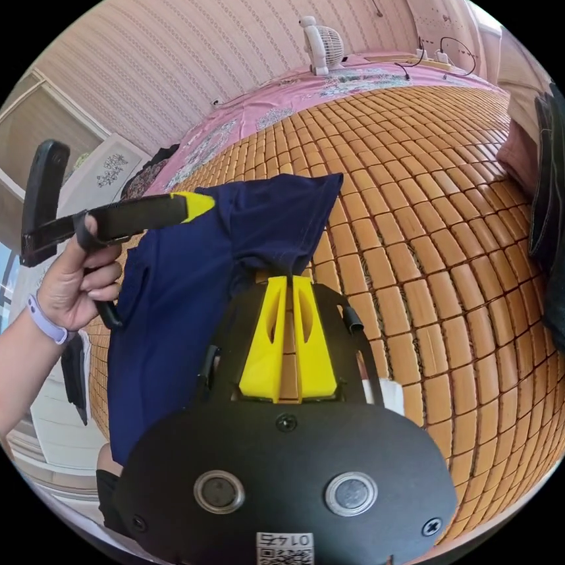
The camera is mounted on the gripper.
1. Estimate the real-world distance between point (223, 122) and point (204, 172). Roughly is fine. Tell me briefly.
Straight-line distance, point (223, 122) to point (204, 172): 44 cm.
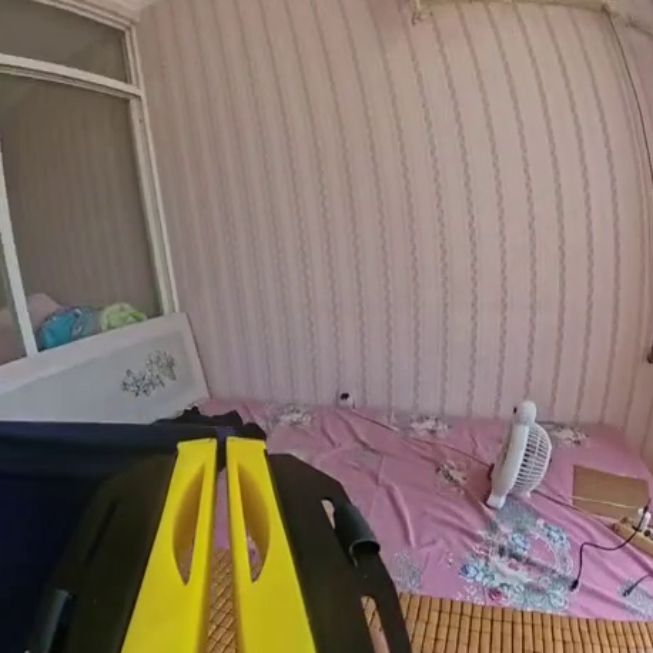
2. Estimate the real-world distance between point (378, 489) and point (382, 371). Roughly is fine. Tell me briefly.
Straight-line distance, point (378, 489) to point (382, 371): 69 cm.
